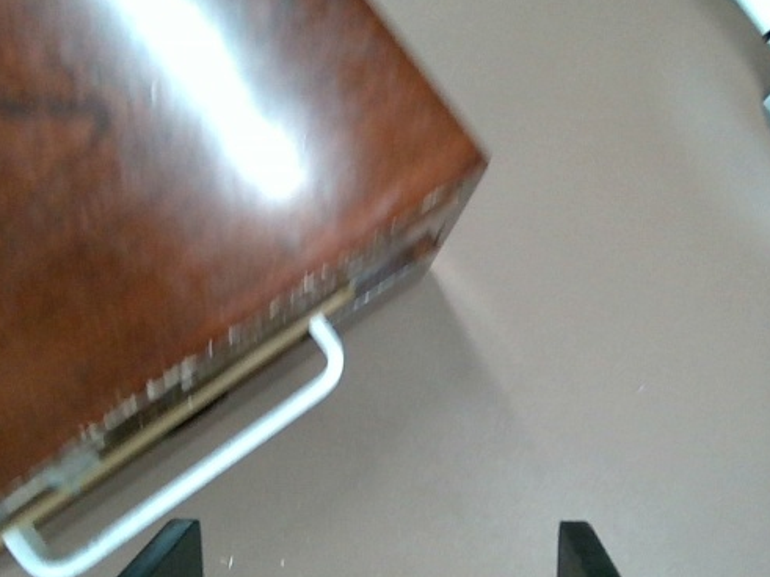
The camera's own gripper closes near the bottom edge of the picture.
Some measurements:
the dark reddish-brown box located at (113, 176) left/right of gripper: left
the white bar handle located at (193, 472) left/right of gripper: left
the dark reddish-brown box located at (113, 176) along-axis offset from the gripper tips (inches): 2.8
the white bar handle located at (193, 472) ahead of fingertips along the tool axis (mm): 110
